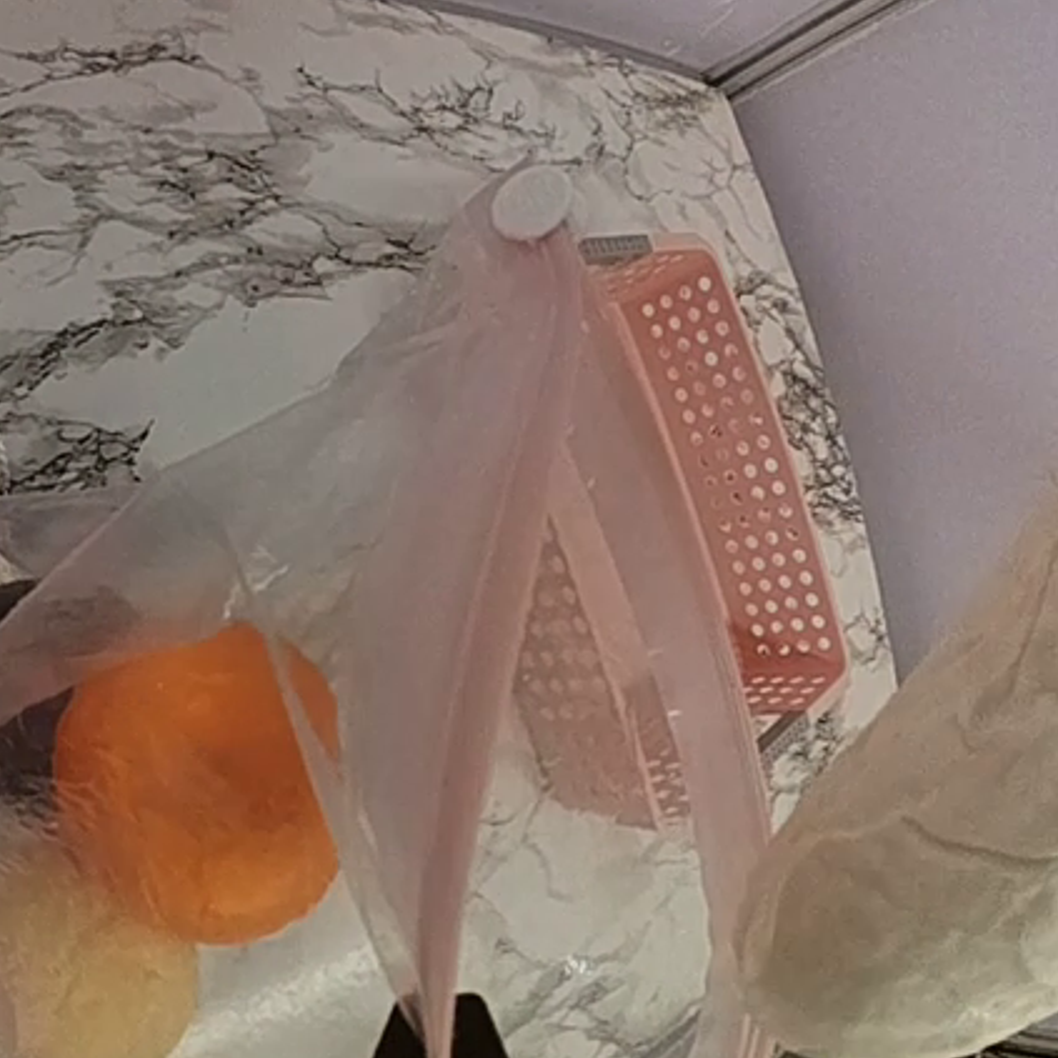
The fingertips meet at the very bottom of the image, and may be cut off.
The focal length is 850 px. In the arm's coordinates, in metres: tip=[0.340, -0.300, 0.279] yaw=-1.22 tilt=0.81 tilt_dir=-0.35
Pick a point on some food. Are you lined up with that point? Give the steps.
Food: pixel (186, 804)
Going straight down, the gripper lands at: (174, 877)
Error right in the image ≈ 0.002 m
Error up in the image ≈ 0.018 m
Image right, in the arm's axes = (cos(yaw), sin(yaw)) = (cos(-1.22), sin(-1.22)) = (0.344, -0.939)
Image up, in the arm's axes = (-sin(yaw), cos(yaw)) = (0.939, 0.344)
Move = error right * image right + error up * image up = 0.002 * (0.344, -0.939) + 0.018 * (0.939, 0.344) = (0.018, 0.004) m
New position = tip + move = (0.340, -0.300) + (0.018, 0.004) = (0.358, -0.296) m
Length of the move = sqrt(0.018^2 + 0.004^2) = 0.018 m
Lined up (within 0.02 m)? 0.018 < 0.02, so yes
